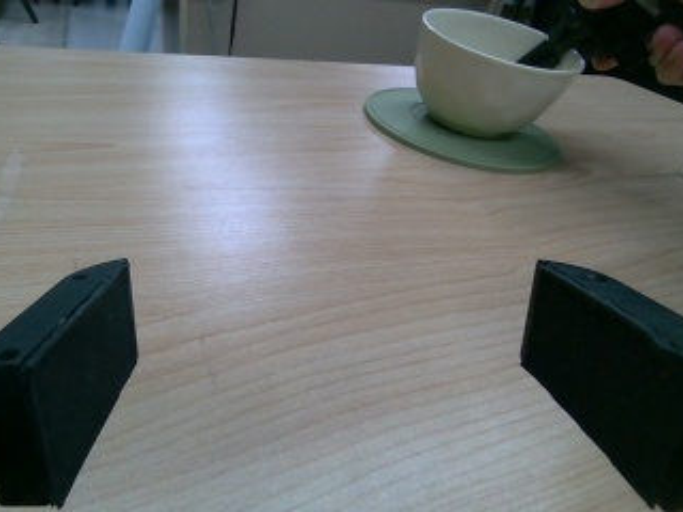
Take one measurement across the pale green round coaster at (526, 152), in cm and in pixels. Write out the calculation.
Real span ≈ 15.3 cm
Edge pixels: (365, 105), (555, 161)
Apparent span = √((555 − 365)² + (161 − 105)²) = 198 px
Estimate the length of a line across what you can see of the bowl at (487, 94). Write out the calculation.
Real span ≈ 10.5 cm
Edge pixels: (417, 53), (555, 99)
Apparent span = √((555 − 417)² + (99 − 53)²) = 145 px
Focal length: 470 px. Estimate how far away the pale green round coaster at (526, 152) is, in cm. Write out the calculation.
Depth = focal length × real span / apparent span = 470 × 15.3 / 198 = 36.3 cm
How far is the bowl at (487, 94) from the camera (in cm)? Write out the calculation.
Depth = focal length × real span / apparent span = 470 × 10.5 / 145 = 34.0 cm
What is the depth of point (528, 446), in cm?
15.5
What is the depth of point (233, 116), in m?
0.339
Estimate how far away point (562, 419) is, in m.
0.165
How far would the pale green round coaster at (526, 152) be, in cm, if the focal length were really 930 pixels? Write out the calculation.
Depth = focal length × real span / apparent span = 930 × 15.3 / 198 = 71.9 cm
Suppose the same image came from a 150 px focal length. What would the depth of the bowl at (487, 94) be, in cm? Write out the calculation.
Depth = focal length × real span / apparent span = 150 × 10.5 / 145 = 10.9 cm
